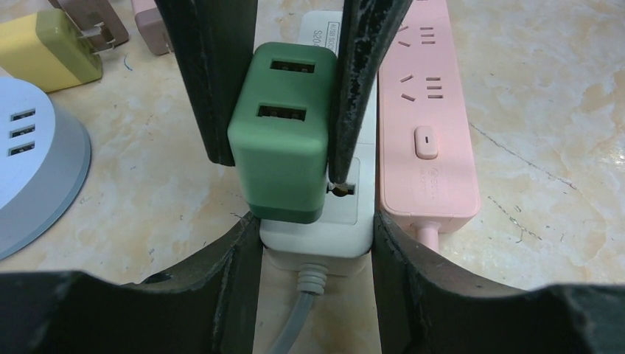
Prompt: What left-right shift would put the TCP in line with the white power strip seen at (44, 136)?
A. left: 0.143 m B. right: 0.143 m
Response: A. left: 0.143 m

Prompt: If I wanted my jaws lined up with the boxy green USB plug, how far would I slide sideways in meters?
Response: left: 0.009 m

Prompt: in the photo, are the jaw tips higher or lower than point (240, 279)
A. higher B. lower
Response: A. higher

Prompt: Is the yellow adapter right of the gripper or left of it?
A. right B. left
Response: B. left

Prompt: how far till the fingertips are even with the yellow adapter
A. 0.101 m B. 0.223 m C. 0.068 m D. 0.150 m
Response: A. 0.101 m

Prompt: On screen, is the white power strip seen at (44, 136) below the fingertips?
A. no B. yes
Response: A. no

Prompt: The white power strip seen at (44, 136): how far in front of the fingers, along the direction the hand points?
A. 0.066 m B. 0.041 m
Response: B. 0.041 m

